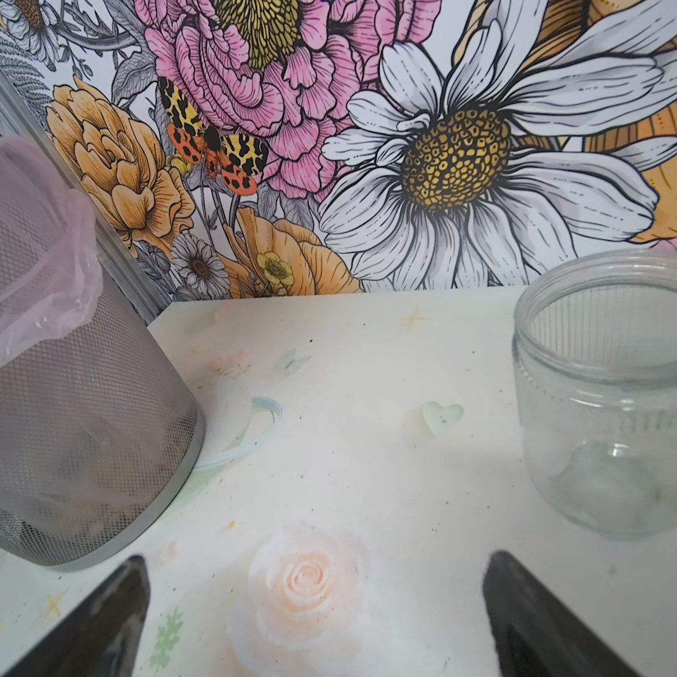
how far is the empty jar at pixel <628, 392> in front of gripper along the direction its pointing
5.6 cm.
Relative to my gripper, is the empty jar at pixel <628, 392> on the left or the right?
Right.
